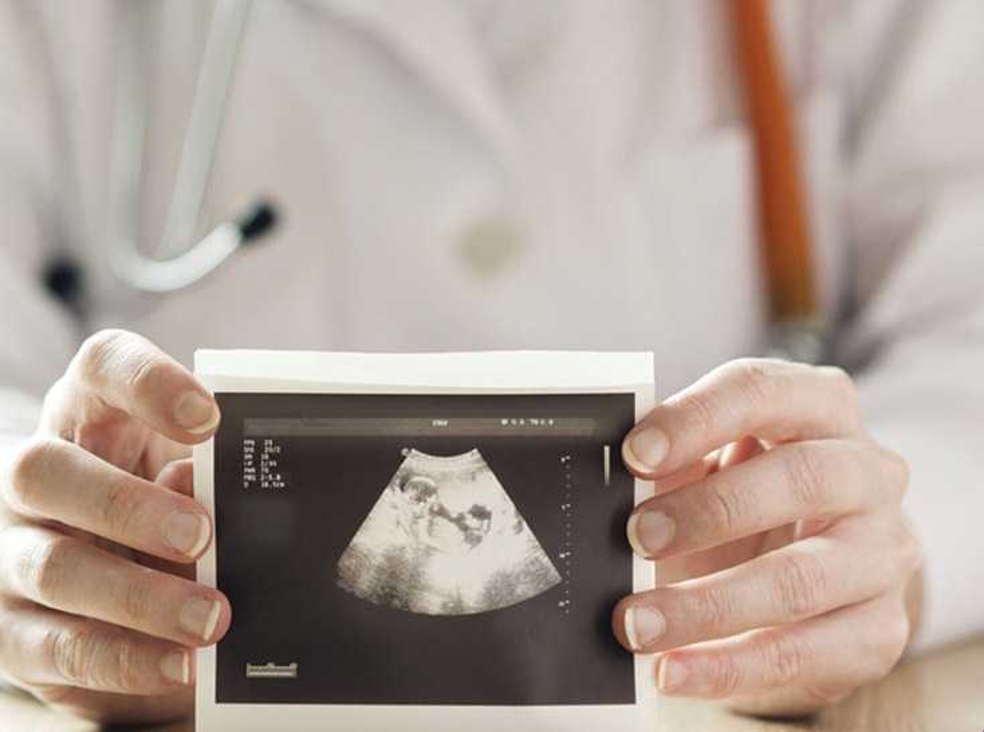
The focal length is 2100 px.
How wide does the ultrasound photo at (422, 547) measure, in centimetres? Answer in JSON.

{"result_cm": 9.8}

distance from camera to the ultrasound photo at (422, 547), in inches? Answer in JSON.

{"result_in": 19.8}

